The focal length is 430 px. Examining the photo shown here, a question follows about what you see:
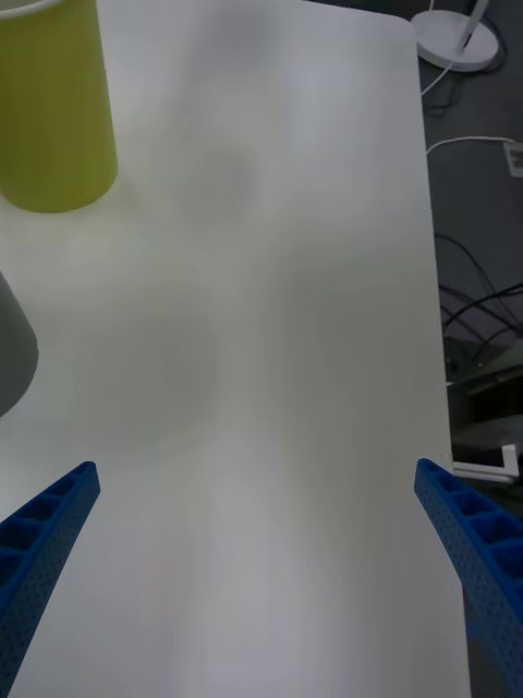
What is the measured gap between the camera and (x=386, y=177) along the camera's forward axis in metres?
0.630

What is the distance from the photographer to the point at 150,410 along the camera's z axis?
43.9 cm

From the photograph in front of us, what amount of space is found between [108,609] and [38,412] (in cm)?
19.6

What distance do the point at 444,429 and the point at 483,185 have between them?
1833 mm

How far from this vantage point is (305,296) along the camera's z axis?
1.699 feet

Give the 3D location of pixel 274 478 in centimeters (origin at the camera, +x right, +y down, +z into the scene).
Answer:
(1.4, 12.4, 41.7)

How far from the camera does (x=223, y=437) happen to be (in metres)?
0.431

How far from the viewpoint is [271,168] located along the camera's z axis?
2.010 feet

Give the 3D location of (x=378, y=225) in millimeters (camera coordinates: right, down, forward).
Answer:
(162, -172, 583)

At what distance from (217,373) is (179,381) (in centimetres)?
4.1

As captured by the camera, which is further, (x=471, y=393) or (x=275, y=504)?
(x=471, y=393)

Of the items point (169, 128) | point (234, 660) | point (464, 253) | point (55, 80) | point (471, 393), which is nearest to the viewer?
point (234, 660)

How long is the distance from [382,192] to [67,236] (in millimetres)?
435

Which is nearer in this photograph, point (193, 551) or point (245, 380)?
point (193, 551)

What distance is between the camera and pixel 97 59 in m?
0.434

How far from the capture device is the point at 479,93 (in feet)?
7.321

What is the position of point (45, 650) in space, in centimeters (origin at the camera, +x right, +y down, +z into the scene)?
(-17.4, 24.2, 34.3)

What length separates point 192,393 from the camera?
45.0cm

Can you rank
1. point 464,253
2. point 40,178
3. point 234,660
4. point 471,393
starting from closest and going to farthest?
point 234,660, point 40,178, point 471,393, point 464,253

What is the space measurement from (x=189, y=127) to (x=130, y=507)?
541mm

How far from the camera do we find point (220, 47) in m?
0.742

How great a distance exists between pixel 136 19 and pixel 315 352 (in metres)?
0.719

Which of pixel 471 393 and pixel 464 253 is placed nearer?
pixel 471 393
